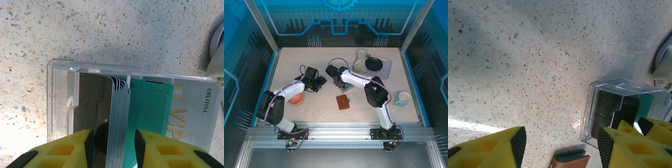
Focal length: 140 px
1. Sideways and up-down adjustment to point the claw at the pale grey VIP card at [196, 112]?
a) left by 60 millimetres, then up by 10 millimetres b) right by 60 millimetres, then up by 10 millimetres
b
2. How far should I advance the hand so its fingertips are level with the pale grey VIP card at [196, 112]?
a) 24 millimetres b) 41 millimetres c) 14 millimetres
c
